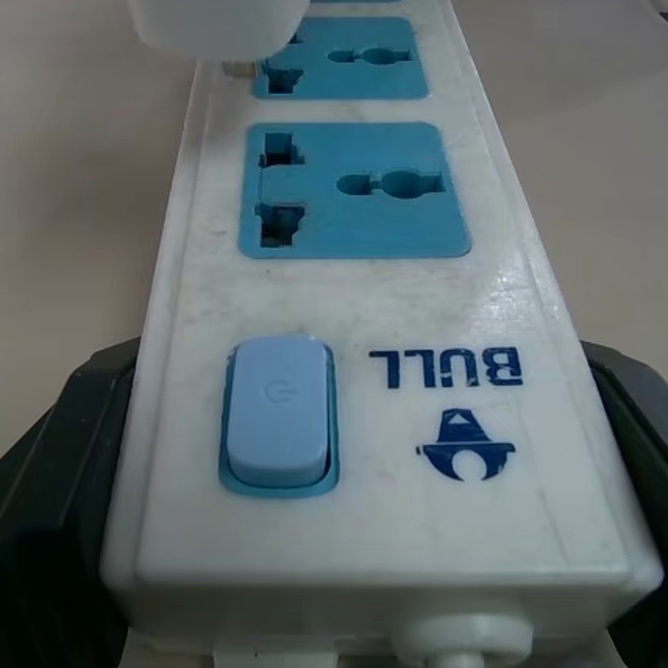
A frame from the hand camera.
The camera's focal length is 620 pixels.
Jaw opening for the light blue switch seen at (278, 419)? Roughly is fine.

1 cm

